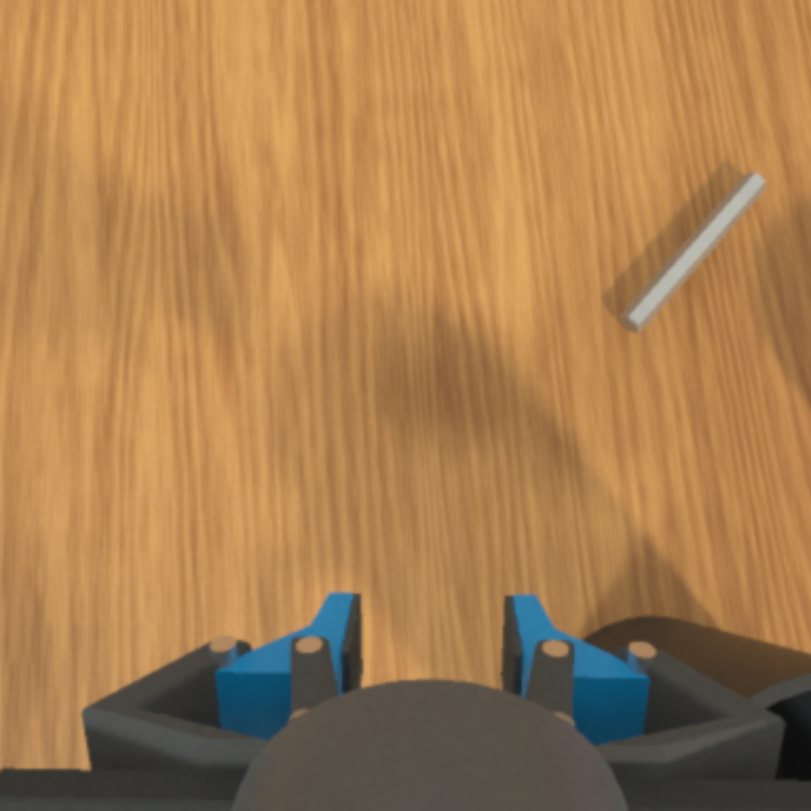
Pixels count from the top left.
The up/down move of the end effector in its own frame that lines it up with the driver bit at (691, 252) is 2.7 inches up.
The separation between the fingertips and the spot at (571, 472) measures 4.3 inches.
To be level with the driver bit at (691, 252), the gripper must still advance 5.2 inches.
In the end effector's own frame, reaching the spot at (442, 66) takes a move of 0.1 inches to the right, 5.4 inches up and 6.6 inches forward.
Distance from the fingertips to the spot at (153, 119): 8.5 inches.
